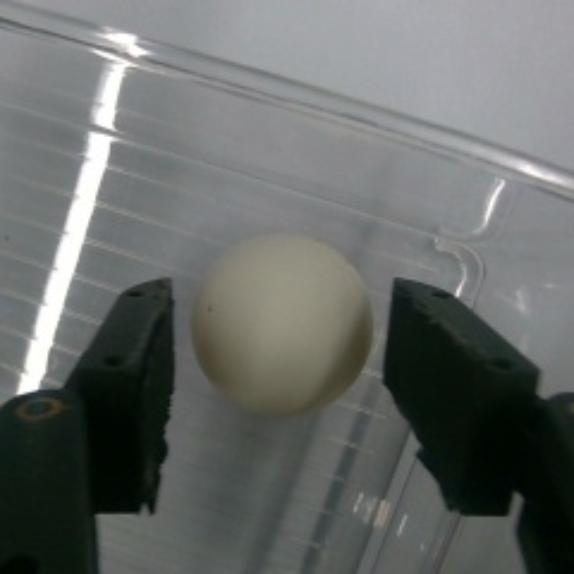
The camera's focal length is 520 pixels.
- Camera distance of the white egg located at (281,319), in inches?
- about 3.6 inches
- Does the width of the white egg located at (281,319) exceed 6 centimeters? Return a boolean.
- false
